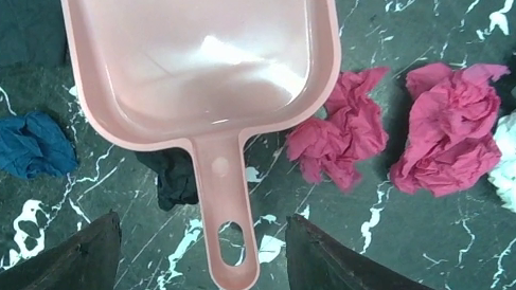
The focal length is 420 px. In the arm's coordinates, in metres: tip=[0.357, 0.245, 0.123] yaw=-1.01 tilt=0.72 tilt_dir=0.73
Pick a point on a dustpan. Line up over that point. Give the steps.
Dustpan: pixel (200, 16)
Going straight down, the gripper lands at: (221, 186)
Error right in the image ~ -0.016 m
Error up in the image ~ 0.091 m
Image right, in the arm's axes = (cos(yaw), sin(yaw)) = (cos(-1.01), sin(-1.01)) = (0.532, -0.847)
Image up, in the arm's axes = (-sin(yaw), cos(yaw)) = (0.847, 0.532)
Move = error right * image right + error up * image up = -0.016 * (0.532, -0.847) + 0.091 * (0.847, 0.532) = (0.069, 0.062) m
Goal = tip + move = (0.357, 0.245) + (0.069, 0.062) = (0.426, 0.307) m
Length of the move = sqrt(0.069**2 + 0.062**2) = 0.093 m
Lined up before the move (within 0.02 m)? 0.093 >= 0.02, so no
